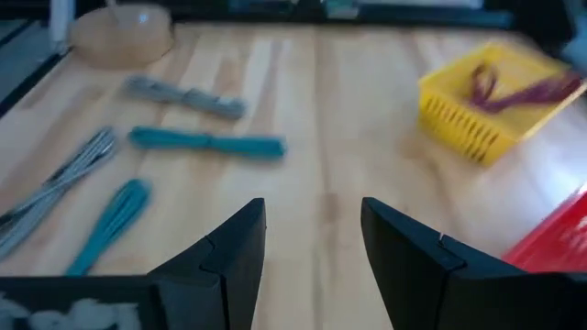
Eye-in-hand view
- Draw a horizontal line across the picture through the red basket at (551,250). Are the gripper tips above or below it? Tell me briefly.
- The gripper tips appear above the red basket at (551,250) in the picture.
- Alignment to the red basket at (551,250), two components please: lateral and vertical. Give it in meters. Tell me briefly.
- Approximately 0.204 m to the right and 0.098 m down.
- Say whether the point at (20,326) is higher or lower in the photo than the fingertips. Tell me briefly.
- In the photo, the point at (20,326) appears lower than the fingertips.
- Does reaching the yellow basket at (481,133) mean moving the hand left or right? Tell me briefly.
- Right, I think.
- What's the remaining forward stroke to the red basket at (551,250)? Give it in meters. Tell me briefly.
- 0.108 m in the pointing direction.
